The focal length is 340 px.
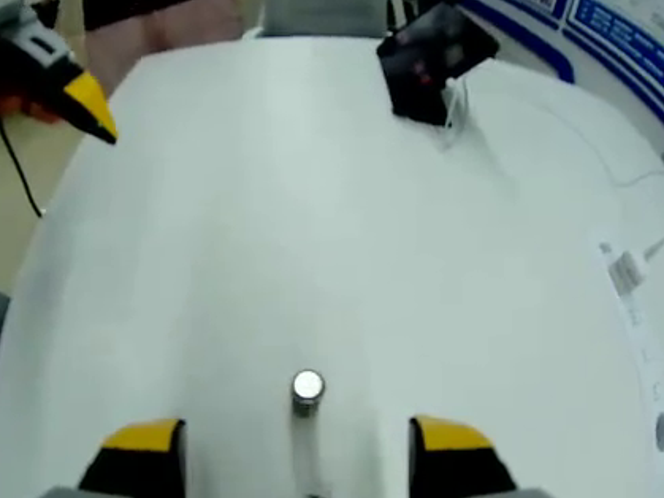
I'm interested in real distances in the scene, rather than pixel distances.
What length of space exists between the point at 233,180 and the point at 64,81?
0.170 metres

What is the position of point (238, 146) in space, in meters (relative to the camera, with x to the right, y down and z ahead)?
(-0.090, -0.101, 0.307)

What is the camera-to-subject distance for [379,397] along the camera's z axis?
0.184 meters

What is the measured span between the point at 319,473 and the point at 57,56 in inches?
11.32

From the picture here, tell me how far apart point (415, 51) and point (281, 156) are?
25.0 centimetres

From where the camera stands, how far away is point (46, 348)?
0.558 feet

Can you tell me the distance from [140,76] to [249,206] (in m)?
0.366

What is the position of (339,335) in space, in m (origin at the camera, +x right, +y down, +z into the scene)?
(0.005, 0.054, 0.205)

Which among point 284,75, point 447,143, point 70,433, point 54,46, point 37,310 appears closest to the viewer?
point 54,46

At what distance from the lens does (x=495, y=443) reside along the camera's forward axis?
0.168m

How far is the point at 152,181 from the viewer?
27.2 cm

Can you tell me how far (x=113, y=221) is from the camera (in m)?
0.242

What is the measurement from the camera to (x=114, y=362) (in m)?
0.176

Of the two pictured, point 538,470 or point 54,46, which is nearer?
point 54,46

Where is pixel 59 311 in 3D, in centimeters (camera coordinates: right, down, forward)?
(-20.7, 4.6, 18.9)

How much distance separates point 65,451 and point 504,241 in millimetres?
372

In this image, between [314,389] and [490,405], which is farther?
[490,405]

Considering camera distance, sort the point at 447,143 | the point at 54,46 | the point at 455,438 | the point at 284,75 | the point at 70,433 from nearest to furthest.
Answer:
the point at 455,438
the point at 54,46
the point at 70,433
the point at 447,143
the point at 284,75

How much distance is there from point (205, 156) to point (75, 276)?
164 millimetres

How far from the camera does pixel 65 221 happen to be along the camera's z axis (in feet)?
0.782

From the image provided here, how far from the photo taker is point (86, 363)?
171 millimetres

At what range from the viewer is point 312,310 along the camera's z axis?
0.214 m
